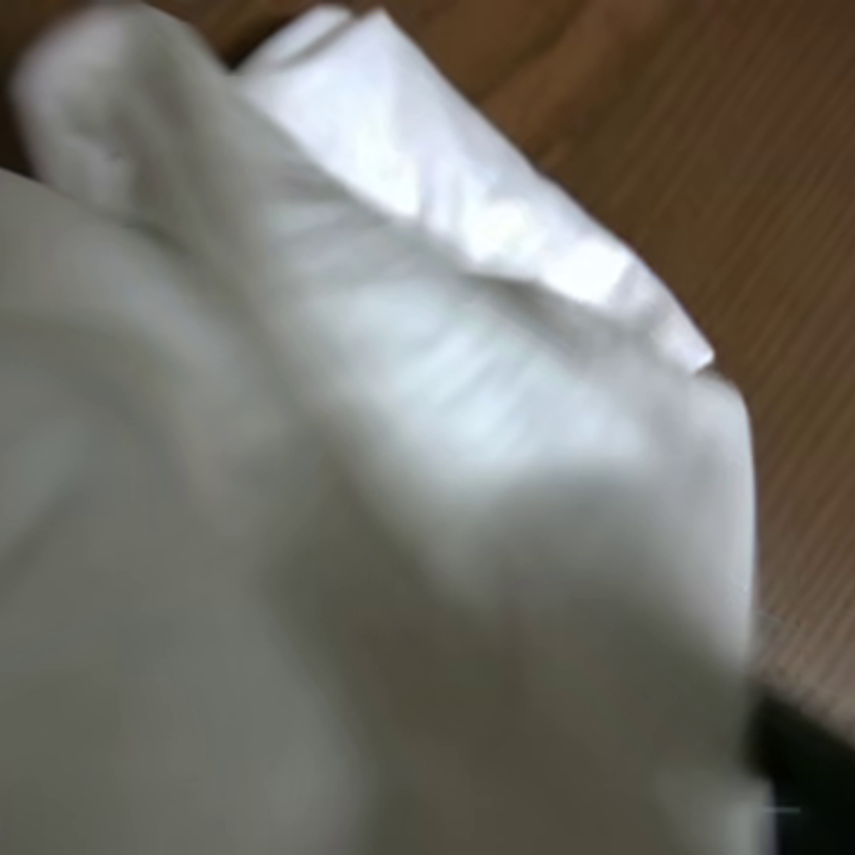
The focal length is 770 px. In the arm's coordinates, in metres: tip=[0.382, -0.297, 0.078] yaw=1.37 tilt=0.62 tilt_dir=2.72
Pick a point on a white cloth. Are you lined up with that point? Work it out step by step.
White cloth: pixel (207, 542)
Where the gripper would land if it went straight down: (373, 637)
Offset right in the image ≈ -0.034 m
Offset up in the image ≈ 0.020 m
Image right, in the arm's axes = (cos(yaw), sin(yaw)) = (cos(1.37), sin(1.37)) = (0.199, 0.980)
Image up, in the arm's axes = (-sin(yaw), cos(yaw)) = (-0.980, 0.199)
Move = offset right · image right + offset up · image up = -0.034 · (0.199, 0.980) + 0.020 · (-0.980, 0.199) = (-0.026, -0.029) m
Target = tip + move = (0.382, -0.297) + (-0.026, -0.029) = (0.356, -0.326) m
Length of the move = √((-0.026)² + (-0.029)²) = 0.039 m
Lined up (within 0.02 m)? 0.039 ≥ 0.02, so no
